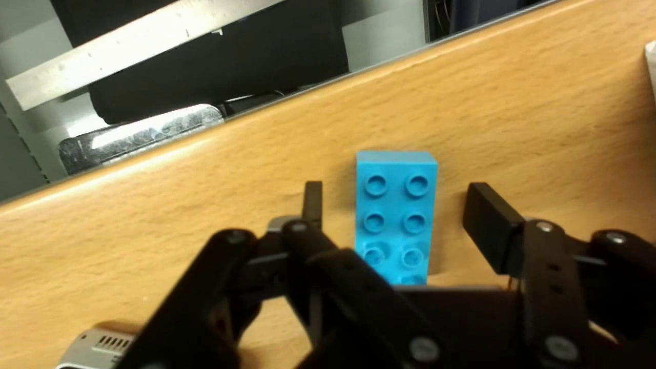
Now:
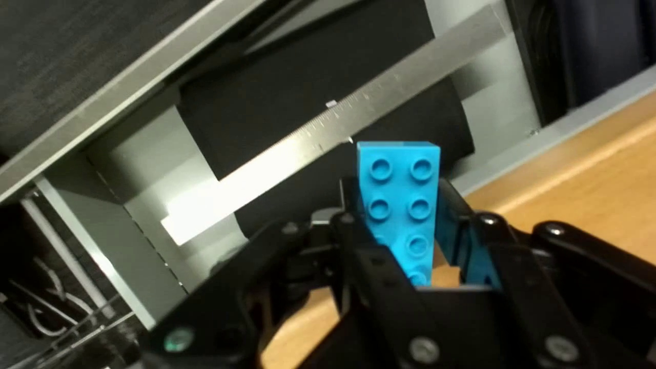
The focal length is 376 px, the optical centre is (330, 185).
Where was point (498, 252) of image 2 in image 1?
on the gripper
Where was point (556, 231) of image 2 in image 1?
on the gripper
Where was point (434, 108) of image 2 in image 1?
[318, 20]
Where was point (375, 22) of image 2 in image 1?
out of view
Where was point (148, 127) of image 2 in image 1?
out of view
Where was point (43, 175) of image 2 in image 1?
out of view
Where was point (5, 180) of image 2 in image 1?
out of view
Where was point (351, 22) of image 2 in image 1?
out of view
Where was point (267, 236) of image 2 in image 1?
on the gripper
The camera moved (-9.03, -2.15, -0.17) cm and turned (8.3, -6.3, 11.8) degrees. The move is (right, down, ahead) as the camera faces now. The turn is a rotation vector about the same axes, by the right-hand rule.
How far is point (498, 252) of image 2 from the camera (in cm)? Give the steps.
Same point in image 1: it moves with the camera, so can't triangulate
Depth by eye ≈ 10.1 cm
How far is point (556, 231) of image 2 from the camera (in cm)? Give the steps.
Same point in image 1: it moves with the camera, so can't triangulate
Depth by eye ≈ 11.8 cm
